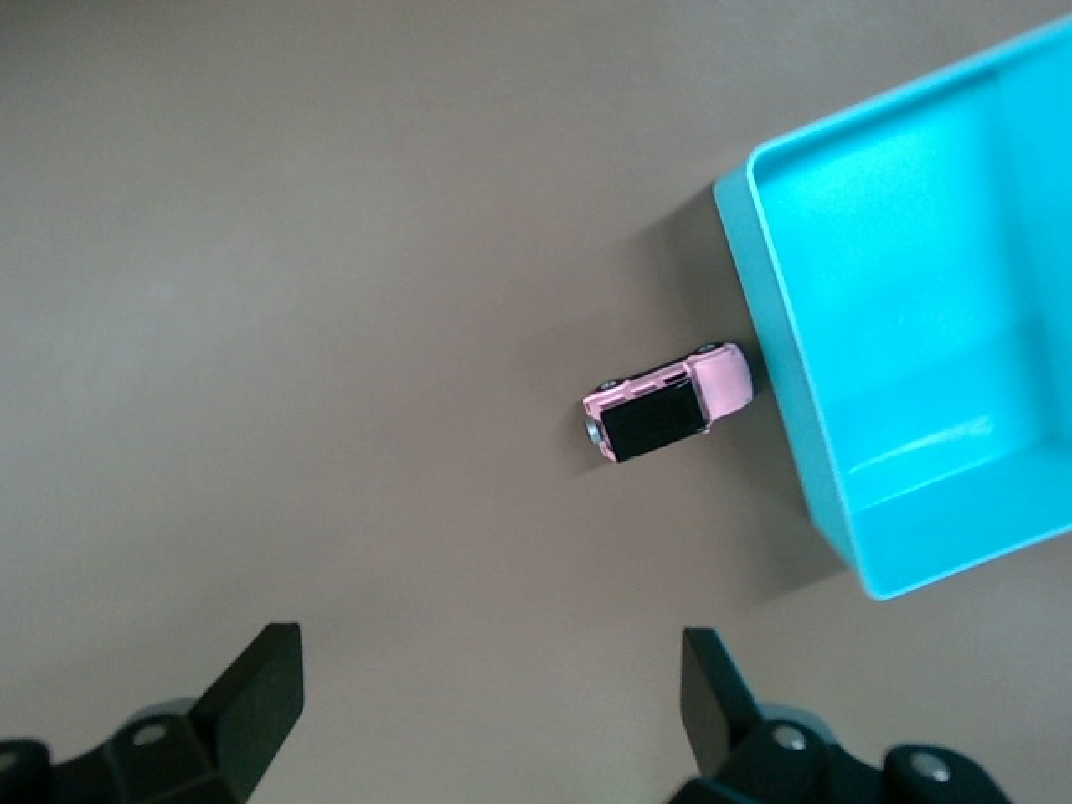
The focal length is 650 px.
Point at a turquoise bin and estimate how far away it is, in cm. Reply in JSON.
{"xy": [786, 402], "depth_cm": 49.4}
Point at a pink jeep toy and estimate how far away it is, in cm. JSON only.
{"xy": [667, 406], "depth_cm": 47.3}
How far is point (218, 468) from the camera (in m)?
0.51
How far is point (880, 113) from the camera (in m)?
0.47
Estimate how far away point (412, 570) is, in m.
0.54
